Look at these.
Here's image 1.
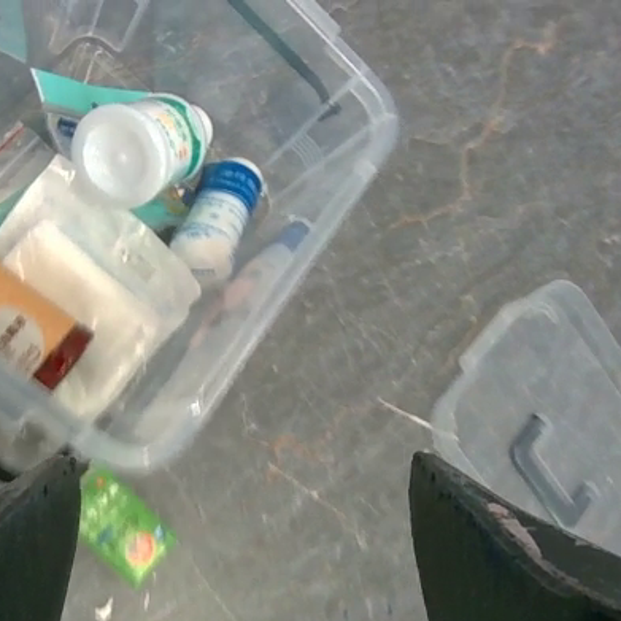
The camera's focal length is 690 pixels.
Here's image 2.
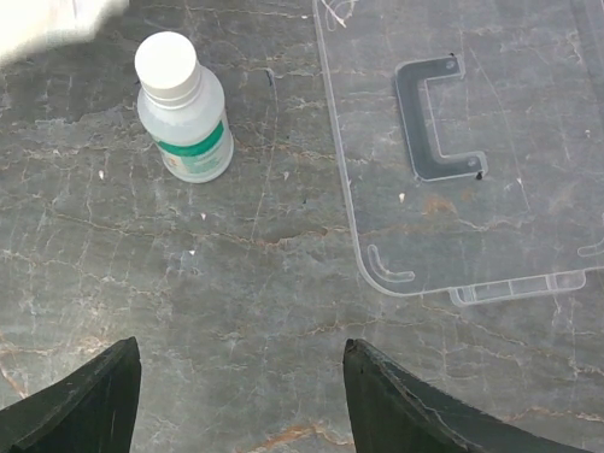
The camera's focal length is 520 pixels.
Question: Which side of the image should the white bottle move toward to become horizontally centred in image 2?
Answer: right

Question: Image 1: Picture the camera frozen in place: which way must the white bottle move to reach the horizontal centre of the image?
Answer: right

